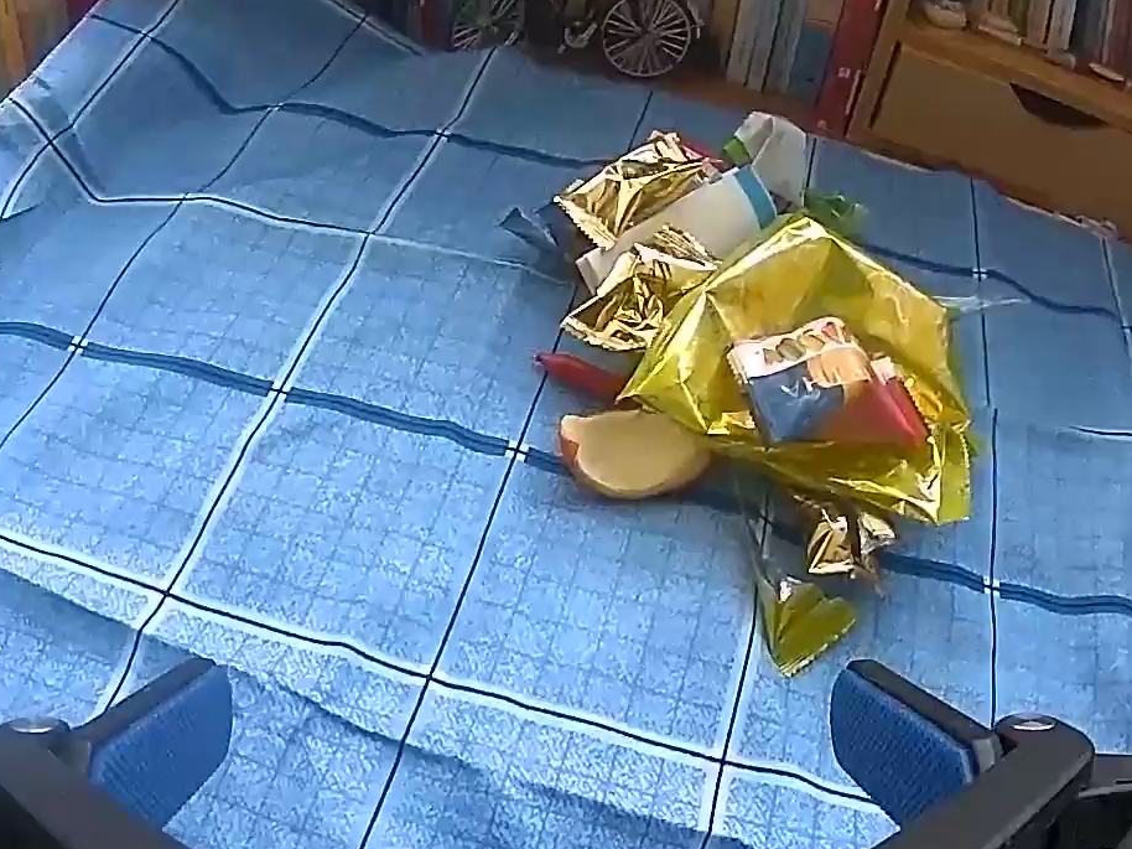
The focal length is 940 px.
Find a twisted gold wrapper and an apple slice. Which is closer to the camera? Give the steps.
Twisted gold wrapper: pixel (805, 617), depth ≈ 34.1 cm
Apple slice: pixel (632, 456), depth ≈ 38.1 cm
Depths: 34.1 < 38.1
Closer: twisted gold wrapper
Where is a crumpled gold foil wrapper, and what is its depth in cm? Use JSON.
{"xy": [829, 275], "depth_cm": 38.9}
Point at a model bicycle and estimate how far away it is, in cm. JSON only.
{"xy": [582, 10], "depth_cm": 58.2}
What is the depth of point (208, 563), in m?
0.348
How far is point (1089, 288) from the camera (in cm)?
50.1
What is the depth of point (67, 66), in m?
0.444
